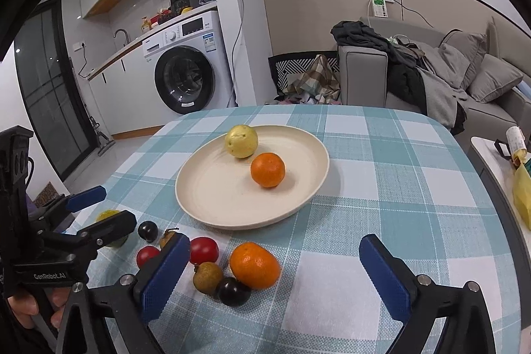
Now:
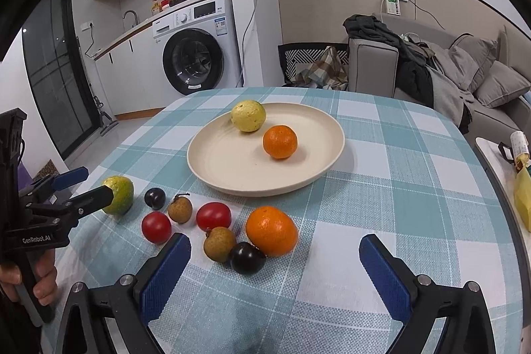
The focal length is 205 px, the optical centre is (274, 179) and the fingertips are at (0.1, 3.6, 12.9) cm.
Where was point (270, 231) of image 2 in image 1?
[251, 268]
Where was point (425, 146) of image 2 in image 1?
[416, 159]
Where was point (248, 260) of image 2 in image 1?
[234, 294]
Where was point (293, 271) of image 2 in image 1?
[278, 301]
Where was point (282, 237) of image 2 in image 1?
[262, 273]
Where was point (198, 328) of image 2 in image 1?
[193, 353]
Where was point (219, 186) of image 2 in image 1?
[205, 221]
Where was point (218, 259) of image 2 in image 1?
[207, 293]
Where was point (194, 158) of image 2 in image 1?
[182, 190]
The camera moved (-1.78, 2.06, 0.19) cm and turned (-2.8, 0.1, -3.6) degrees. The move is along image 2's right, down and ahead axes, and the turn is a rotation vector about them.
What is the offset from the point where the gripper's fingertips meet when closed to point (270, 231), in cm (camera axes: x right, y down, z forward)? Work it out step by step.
Match in image 1: (251, 268)
Lens distortion: too large to triangulate
Depth by eye ≈ 13.6 cm
Right of the camera = (x - centre x) × depth / focal length = (270 - 274) × 13.6 / 205 = -0.3 cm
Down from the camera = (y - centre y) × depth / focal length = (231 - 179) × 13.6 / 205 = 3.4 cm
Offset = (right, down, depth) - fingertips = (-0.3, 3.4, 13.6) - (0.1, 3.6, 12.9) = (-0.4, -0.2, 0.7) cm
Between the fingers? maybe
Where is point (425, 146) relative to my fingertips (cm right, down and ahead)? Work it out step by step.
Match in image 1: (416, 159)
Lens distortion: too large to triangulate
Depth by eye ≈ 24.7 cm
Right of the camera ≈ 22.8 cm
Down from the camera ≈ -5.0 cm
Offset = (right, down, depth) - fingertips = (22.8, -5.0, 24.7) - (0.1, 3.6, 12.9) = (22.7, -8.6, 11.8) cm
Between the fingers? no
